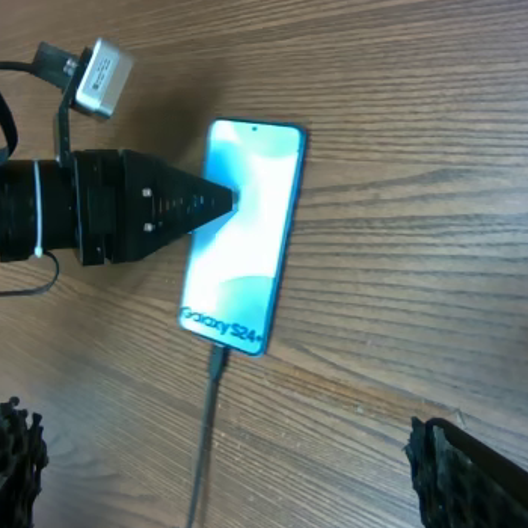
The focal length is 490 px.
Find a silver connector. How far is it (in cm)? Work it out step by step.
Pixel: (110, 62)
Opposite edges: (91, 111), (116, 47)
Apparent span = √((116 − 91)² + (111 − 47)²) = 69 px
Physical span ≈ 4.0 cm
Depth = focal length × physical span ÷ apparent span = 490 × 4.0 ÷ 69 = 28.4 cm
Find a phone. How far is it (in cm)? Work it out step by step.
Pixel: (255, 150)
Opposite edges: (221, 343), (260, 122)
Apparent span = √((260 − 221)² + (343 − 122)²) = 224 px
Physical span ≈ 15.8 cm
Depth = focal length × physical span ÷ apparent span = 490 × 15.8 ÷ 224 = 34.6 cm
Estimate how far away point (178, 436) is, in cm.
39.5
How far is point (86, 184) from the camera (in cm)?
27.2
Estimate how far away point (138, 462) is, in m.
0.425
